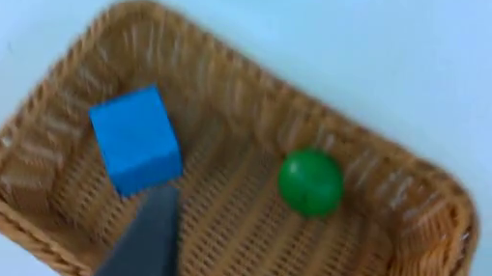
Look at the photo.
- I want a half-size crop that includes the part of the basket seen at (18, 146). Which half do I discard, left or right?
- right
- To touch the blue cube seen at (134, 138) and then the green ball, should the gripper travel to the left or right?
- right
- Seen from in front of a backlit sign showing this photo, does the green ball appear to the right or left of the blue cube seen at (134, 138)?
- right
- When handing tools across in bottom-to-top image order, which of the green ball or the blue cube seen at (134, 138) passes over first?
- the green ball
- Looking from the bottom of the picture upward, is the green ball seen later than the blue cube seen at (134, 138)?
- no
